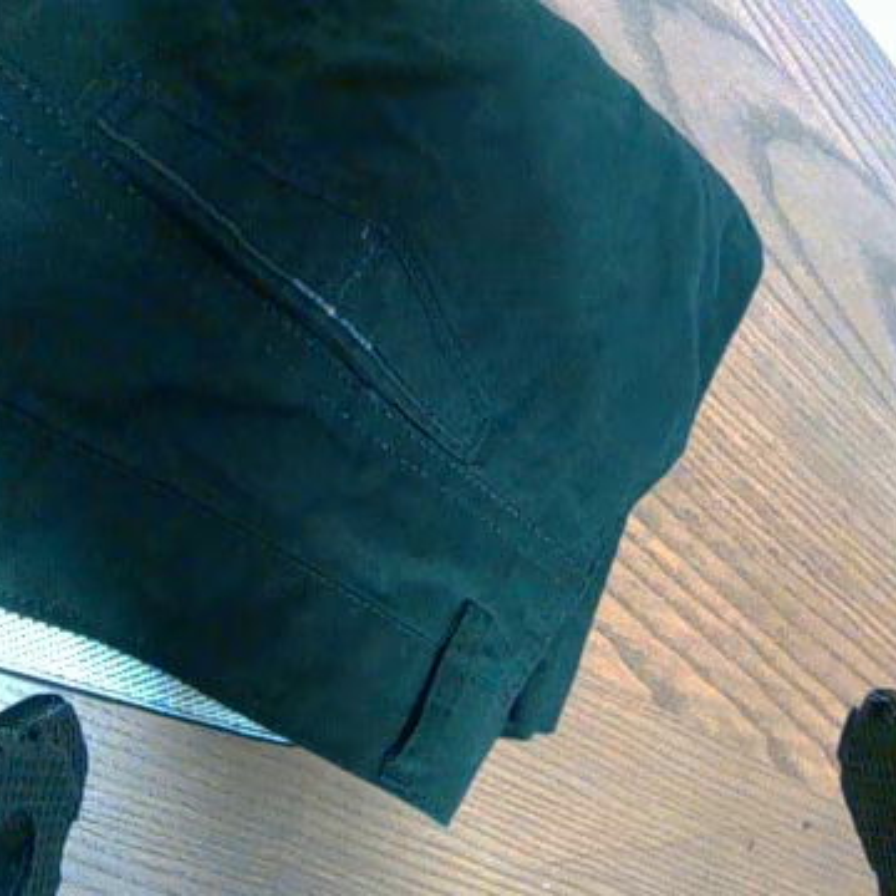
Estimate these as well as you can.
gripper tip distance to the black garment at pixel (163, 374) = 13 centimeters.
